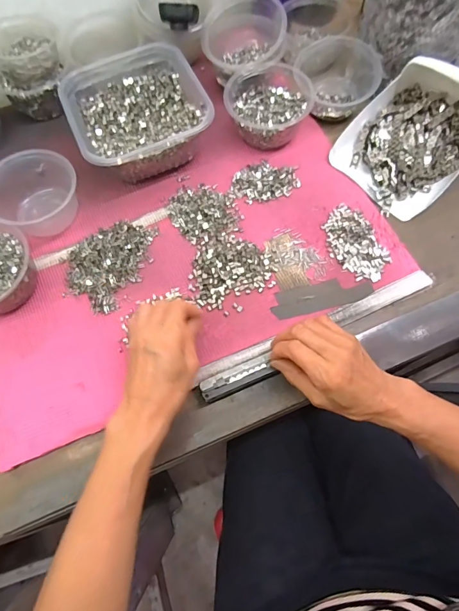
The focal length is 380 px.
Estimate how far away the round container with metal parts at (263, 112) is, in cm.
53.0
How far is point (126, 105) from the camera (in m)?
0.49
